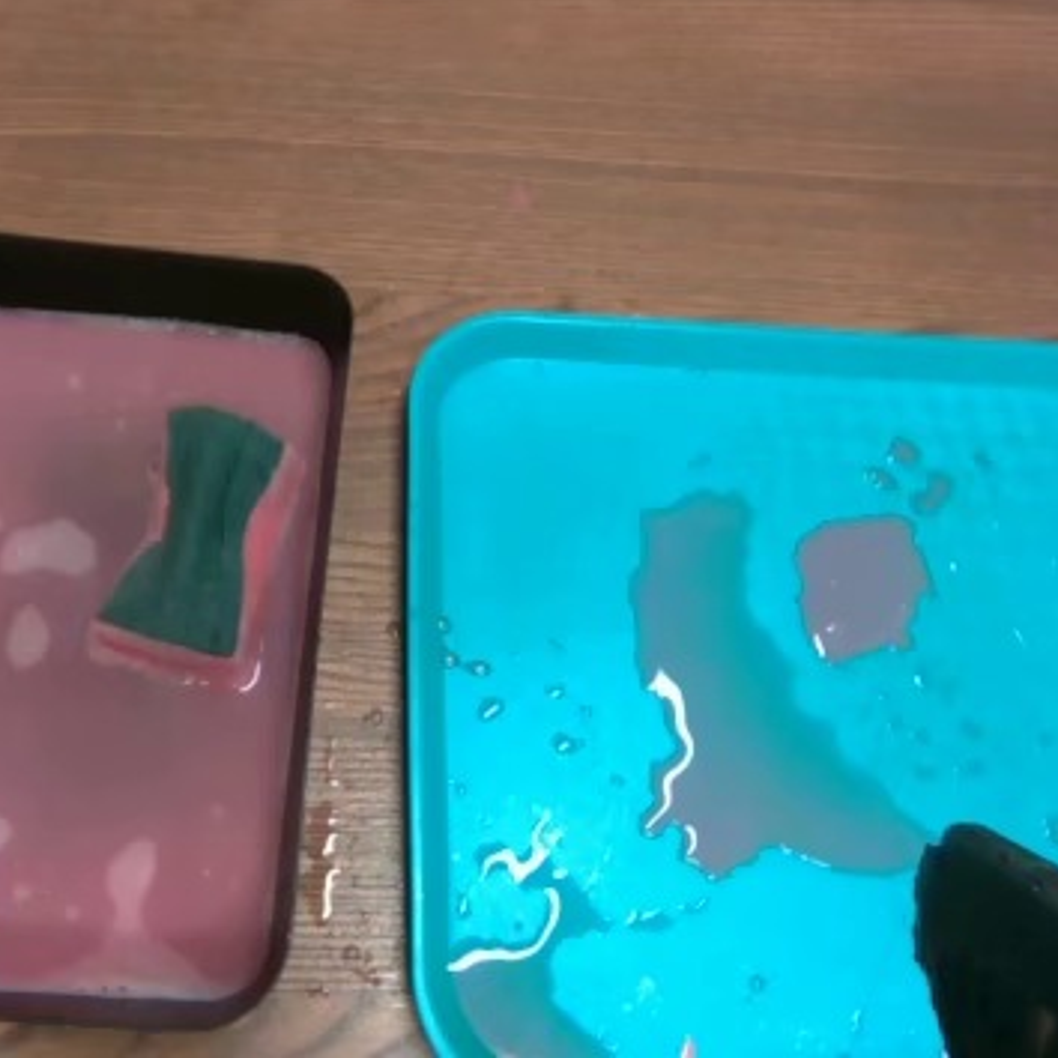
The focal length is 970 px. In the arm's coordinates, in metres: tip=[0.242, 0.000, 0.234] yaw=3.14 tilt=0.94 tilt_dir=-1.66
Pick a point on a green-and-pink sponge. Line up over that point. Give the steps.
Green-and-pink sponge: at (201, 542)
Going straight down, the gripper lands at: (349, 972)
Offset right in the picture ≈ -0.059 m
Offset up in the picture ≈ 0.133 m
Picture right, in the arm's axes = (cos(yaw), sin(yaw)) = (cos(3.14), sin(3.14)) = (-1.000, 0.002)
Picture up, in the arm's axes = (-sin(yaw), cos(yaw)) = (-0.002, -1.000)
Move = offset right × picture right + offset up × picture up = -0.059 × (-1.000, 0.002) + 0.133 × (-0.002, -1.000) = (0.059, -0.133) m
New position = tip + move = (0.242, 0.000) + (0.059, -0.133) = (0.301, -0.133) m
Distance to move = √(0.059² + (-0.133)²) = 0.145 m
Lined up already (within 0.02 m)? 0.145 ≥ 0.02, so no
